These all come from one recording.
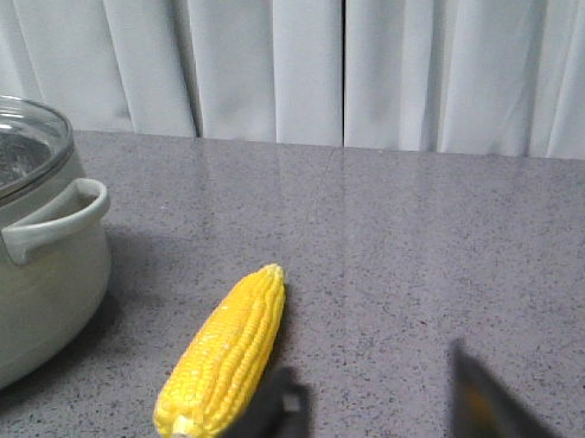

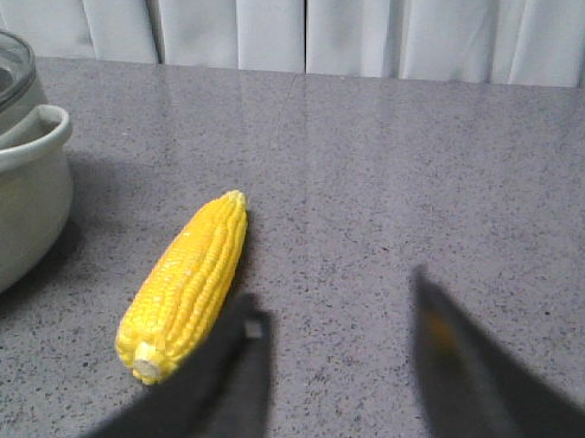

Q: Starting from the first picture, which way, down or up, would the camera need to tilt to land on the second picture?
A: down
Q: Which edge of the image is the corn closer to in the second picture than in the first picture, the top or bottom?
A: top
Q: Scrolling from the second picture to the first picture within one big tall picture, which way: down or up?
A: up
